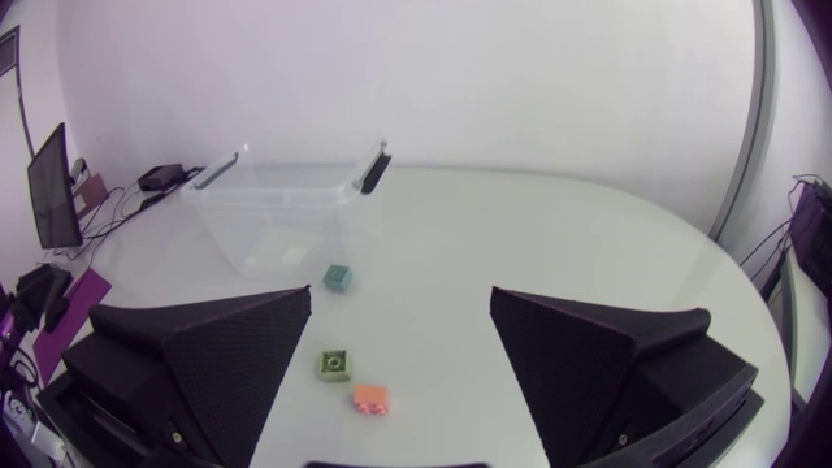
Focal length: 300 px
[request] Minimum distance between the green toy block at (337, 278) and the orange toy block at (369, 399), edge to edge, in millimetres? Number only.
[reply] 161
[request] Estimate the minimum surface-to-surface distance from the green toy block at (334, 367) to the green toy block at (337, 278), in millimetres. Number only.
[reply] 107
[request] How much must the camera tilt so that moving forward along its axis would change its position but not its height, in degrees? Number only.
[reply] 38
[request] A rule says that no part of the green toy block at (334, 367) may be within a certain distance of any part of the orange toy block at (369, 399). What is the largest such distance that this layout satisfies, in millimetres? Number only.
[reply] 25
